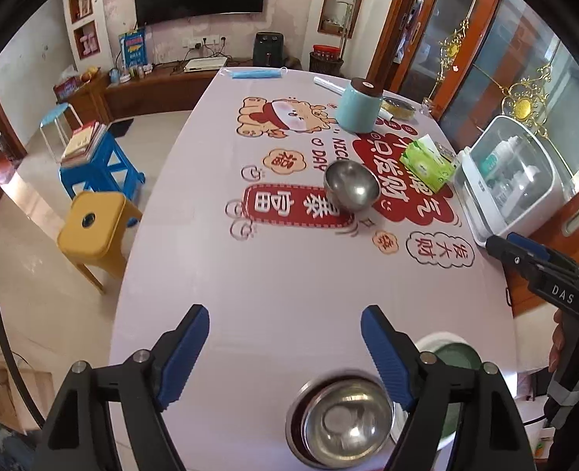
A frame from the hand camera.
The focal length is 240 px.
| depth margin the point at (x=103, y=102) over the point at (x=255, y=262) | 39.3 inches |
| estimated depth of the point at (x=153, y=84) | 55.5 inches |
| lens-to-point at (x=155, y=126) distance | 61.9 inches |
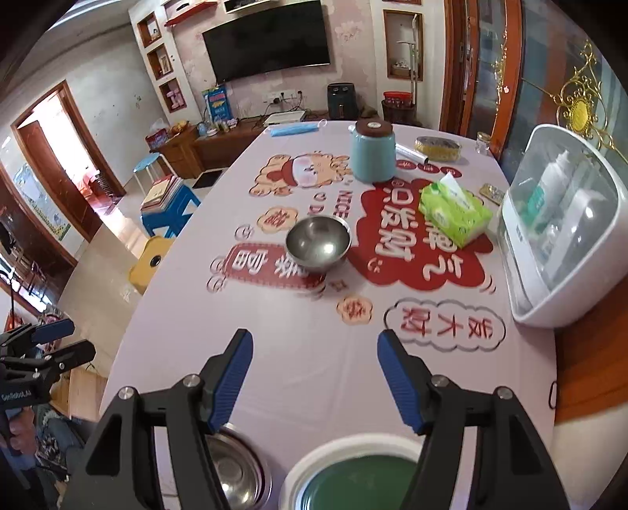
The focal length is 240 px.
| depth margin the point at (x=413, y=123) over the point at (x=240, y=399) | 43.7 inches |
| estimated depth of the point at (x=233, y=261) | 18.1 inches |
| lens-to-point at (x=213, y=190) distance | 24.5 inches |
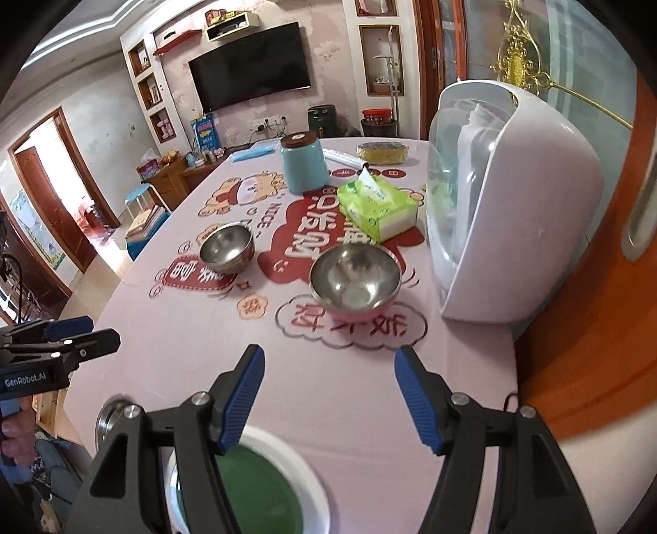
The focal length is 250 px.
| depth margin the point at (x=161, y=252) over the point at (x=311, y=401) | 10.0 inches |
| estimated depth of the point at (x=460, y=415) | 2.6 inches |
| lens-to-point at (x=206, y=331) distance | 14.6 inches |
